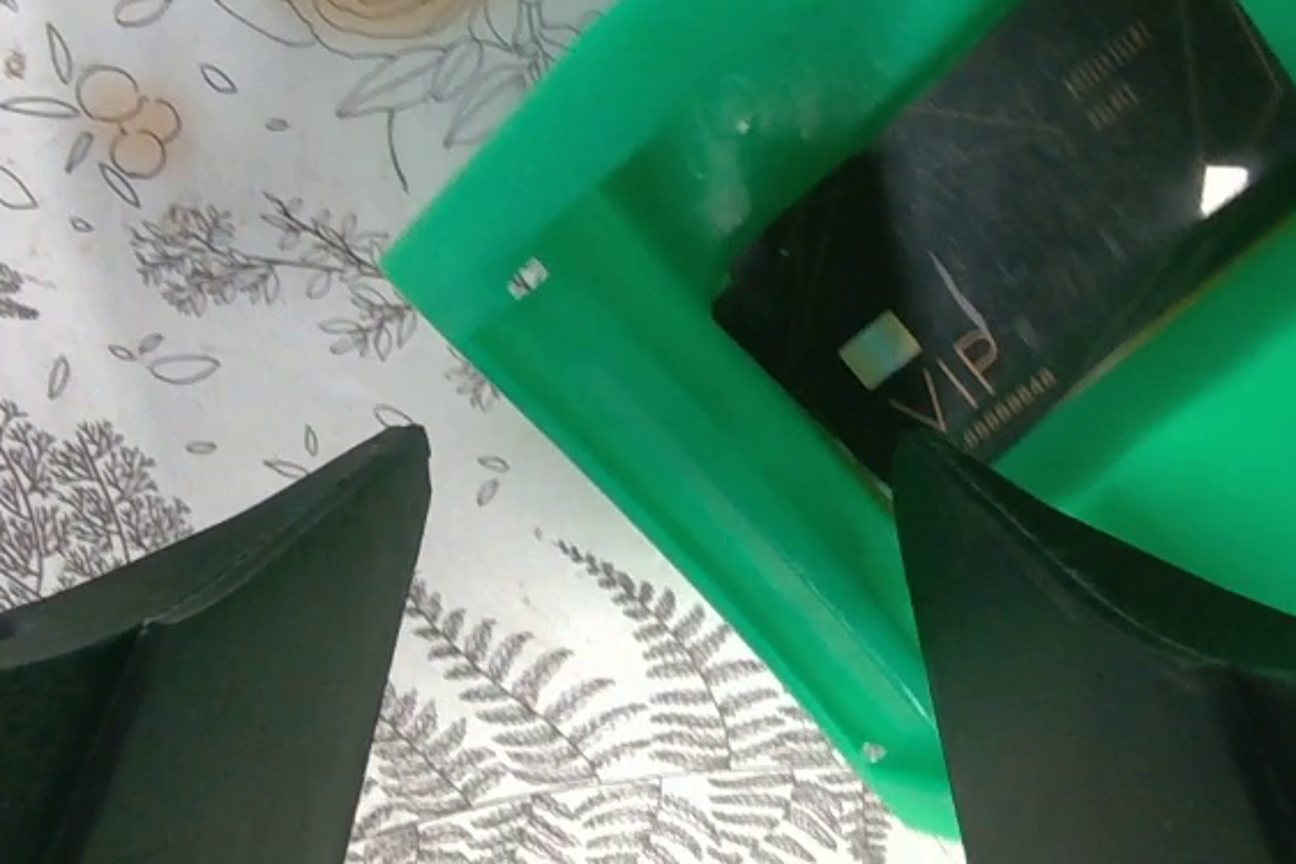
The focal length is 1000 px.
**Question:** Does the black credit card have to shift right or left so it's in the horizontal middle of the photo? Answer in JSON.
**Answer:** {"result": "left"}

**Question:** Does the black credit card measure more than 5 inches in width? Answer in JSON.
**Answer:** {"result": false}

